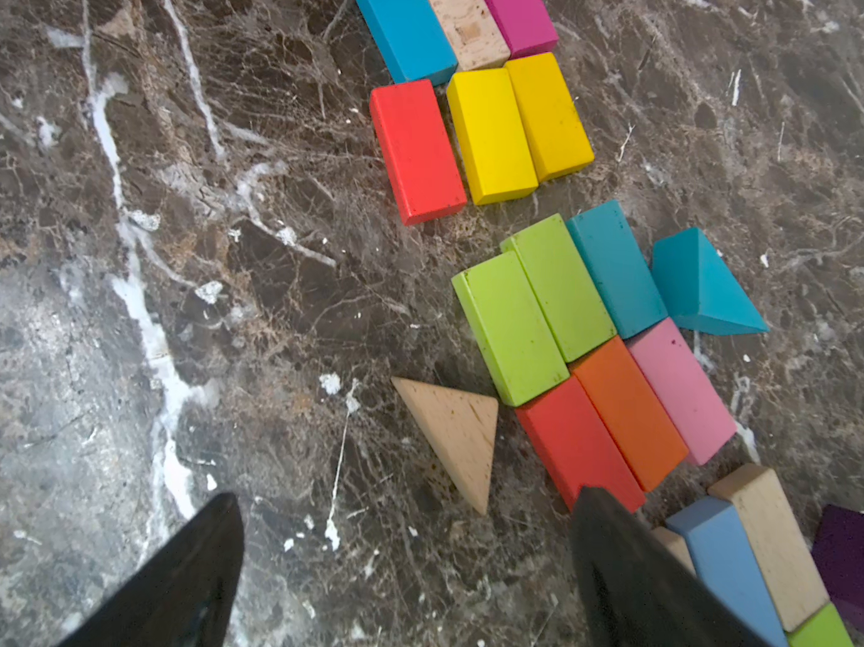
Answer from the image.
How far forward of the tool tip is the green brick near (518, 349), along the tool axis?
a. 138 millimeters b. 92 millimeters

b. 92 millimeters

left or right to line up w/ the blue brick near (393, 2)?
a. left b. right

a. left

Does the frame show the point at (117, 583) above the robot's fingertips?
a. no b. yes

a. no

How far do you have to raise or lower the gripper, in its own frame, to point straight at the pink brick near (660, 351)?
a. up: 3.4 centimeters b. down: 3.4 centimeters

b. down: 3.4 centimeters

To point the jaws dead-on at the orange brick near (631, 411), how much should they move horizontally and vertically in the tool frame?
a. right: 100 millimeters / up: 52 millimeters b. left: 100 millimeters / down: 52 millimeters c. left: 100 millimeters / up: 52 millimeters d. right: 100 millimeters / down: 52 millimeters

d. right: 100 millimeters / down: 52 millimeters

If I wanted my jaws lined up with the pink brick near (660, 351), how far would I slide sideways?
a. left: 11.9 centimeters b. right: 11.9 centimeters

b. right: 11.9 centimeters

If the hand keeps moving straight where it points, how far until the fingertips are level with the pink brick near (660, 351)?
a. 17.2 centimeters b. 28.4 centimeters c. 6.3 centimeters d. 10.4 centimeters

d. 10.4 centimeters

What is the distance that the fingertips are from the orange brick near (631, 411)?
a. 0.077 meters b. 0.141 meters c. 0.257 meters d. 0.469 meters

b. 0.141 meters

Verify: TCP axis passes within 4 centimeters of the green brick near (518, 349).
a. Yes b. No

b. No

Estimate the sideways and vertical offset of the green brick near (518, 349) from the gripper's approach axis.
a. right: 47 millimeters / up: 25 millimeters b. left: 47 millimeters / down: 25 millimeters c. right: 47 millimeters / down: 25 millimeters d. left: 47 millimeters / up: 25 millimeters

c. right: 47 millimeters / down: 25 millimeters

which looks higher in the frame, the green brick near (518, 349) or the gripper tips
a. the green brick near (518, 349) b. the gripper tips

a. the green brick near (518, 349)

